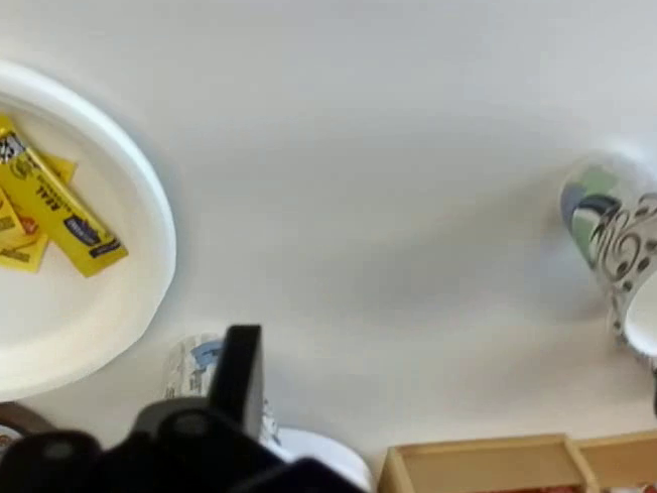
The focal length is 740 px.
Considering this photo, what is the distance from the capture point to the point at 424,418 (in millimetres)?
586

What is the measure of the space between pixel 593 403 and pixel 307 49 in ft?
1.33

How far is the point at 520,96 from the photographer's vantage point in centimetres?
42.8

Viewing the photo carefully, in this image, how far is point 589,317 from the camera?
1.818 ft

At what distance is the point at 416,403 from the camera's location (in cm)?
57.2

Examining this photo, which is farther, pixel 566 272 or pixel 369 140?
pixel 566 272

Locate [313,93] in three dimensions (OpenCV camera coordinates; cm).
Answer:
(-0.8, -8.2, 40.0)

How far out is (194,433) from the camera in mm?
112

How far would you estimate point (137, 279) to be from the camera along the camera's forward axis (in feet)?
1.43

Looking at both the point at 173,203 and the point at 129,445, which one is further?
the point at 173,203

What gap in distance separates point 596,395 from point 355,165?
32.5 centimetres

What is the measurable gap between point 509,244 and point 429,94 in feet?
0.43

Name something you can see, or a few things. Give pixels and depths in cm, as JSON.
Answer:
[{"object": "lidded cup", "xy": [191, 366], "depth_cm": 45.3}]

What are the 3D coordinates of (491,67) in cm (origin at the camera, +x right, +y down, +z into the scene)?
(9.0, -9.9, 41.3)

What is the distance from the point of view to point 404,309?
50.9cm

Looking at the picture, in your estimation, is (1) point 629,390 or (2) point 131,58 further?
(1) point 629,390

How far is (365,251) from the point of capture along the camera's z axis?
0.47 metres

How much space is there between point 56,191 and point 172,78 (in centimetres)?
8.7
